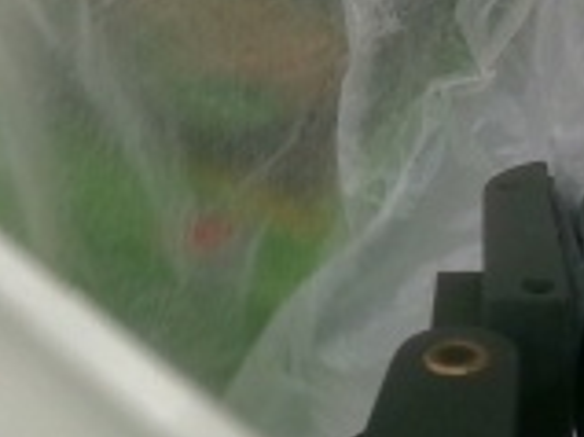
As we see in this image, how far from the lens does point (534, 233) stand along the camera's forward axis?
8.7cm

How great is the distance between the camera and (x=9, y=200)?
0.652 ft

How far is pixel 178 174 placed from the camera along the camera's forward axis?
194mm

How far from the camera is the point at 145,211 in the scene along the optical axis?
0.632ft

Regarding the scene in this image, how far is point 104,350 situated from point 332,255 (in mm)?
50

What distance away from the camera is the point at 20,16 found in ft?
0.70

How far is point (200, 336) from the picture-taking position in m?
0.18

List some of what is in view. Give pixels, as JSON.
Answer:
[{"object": "film", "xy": [567, 189]}]

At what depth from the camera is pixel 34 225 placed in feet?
0.64

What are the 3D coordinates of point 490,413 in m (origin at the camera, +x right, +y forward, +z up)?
(0.016, 0.063, -0.016)

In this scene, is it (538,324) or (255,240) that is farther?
(255,240)

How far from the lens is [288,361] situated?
17.4cm

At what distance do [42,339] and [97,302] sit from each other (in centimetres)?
1.3

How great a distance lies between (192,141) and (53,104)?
35 millimetres

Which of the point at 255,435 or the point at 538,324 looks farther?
the point at 255,435

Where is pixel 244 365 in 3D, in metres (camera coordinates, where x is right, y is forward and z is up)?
(-0.009, 0.176, -0.031)

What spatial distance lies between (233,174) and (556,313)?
0.407 feet
